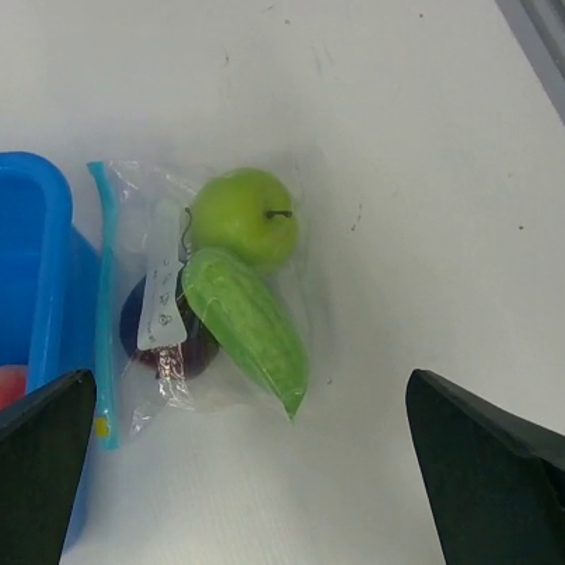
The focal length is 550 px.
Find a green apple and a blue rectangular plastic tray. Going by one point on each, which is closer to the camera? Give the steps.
Green apple: pixel (241, 212), depth ≈ 37.2 cm
Blue rectangular plastic tray: pixel (11, 292), depth ≈ 47.9 cm
Compare the depths: 37.2 < 47.9
Answer: green apple
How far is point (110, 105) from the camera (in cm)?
49.6
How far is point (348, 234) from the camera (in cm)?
43.6
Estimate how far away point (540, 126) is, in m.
0.42
